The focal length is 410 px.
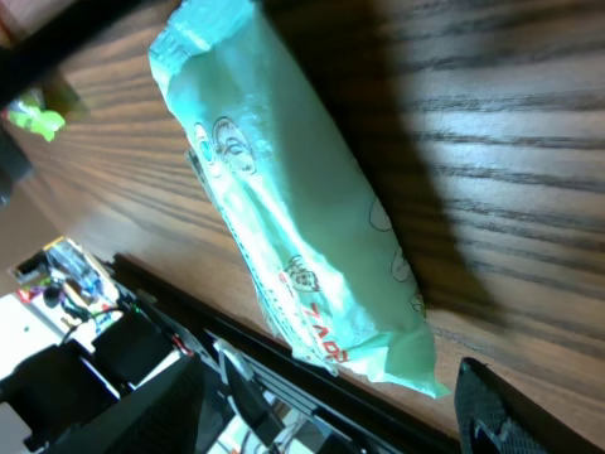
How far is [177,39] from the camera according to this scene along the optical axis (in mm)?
94

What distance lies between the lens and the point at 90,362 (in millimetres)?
375

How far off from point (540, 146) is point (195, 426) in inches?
3.65

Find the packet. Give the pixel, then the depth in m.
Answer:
(295, 240), 0.101 m

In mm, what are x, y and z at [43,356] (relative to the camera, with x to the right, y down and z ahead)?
(-223, 111, 365)

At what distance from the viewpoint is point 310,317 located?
114 millimetres

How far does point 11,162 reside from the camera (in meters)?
0.490

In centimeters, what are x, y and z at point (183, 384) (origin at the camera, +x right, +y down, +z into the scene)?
(-2.4, 3.2, 8.5)

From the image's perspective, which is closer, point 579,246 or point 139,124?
point 579,246

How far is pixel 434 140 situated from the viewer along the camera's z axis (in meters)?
0.090

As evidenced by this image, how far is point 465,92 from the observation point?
0.078 meters

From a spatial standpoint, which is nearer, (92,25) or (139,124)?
(92,25)

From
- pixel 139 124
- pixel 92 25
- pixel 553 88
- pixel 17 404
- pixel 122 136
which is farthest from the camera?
pixel 17 404

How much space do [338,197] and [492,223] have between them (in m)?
0.037

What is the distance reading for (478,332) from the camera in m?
0.125

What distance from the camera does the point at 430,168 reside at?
9.6cm

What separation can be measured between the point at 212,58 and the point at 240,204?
35mm

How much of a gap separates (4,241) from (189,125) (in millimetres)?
802
